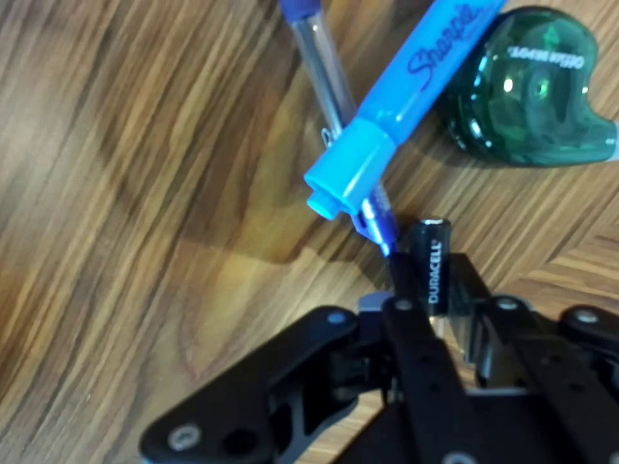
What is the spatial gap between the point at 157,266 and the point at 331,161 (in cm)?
7.2

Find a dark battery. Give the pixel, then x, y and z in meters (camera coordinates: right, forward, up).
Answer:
[430, 261], at (0.041, 0.156, -0.010)

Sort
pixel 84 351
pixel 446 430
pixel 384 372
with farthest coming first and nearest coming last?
pixel 84 351
pixel 384 372
pixel 446 430

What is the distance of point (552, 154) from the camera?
15.5 cm

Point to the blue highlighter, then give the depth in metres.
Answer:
(402, 103), 0.139 metres

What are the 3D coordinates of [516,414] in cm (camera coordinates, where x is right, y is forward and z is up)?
(3.9, 8.7, -3.5)

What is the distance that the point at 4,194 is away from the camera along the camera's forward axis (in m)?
0.15

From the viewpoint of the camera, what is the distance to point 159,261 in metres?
0.17

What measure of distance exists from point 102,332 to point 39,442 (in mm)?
48

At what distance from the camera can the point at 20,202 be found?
0.15m

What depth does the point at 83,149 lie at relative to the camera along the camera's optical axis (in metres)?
0.15

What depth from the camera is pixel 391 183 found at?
172 millimetres

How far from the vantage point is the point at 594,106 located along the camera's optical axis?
0.18 m

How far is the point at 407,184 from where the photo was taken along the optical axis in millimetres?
173

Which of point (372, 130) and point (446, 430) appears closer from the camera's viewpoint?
point (446, 430)

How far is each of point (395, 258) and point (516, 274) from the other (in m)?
0.06

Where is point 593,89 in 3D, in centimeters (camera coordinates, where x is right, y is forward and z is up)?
(10.9, 17.4, 5.5)

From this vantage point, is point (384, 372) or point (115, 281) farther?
point (115, 281)

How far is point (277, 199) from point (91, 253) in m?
0.06
